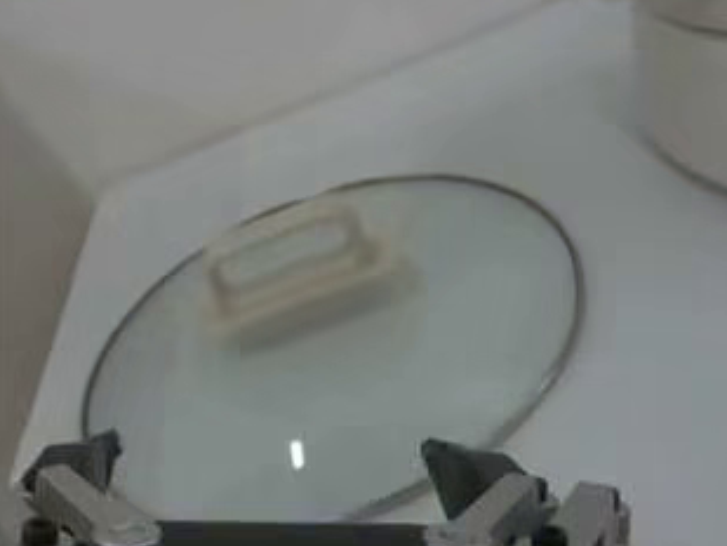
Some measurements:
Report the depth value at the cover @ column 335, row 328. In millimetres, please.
about 424 millimetres
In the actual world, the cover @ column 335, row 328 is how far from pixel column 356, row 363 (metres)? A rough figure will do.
about 0.03 metres
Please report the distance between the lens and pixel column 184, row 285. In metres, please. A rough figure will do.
about 0.50 metres
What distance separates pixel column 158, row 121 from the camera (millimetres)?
about 694 millimetres
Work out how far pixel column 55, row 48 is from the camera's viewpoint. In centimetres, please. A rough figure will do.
about 65 centimetres
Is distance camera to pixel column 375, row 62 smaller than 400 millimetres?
no
